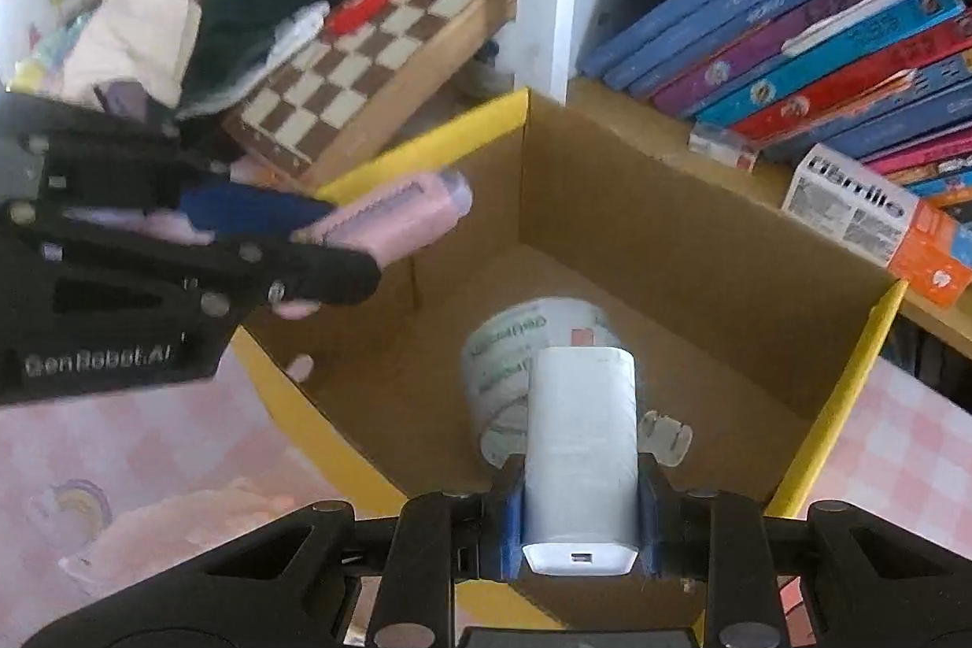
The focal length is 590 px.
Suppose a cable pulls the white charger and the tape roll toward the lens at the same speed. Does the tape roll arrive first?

no

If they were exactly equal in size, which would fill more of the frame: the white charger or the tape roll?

the white charger

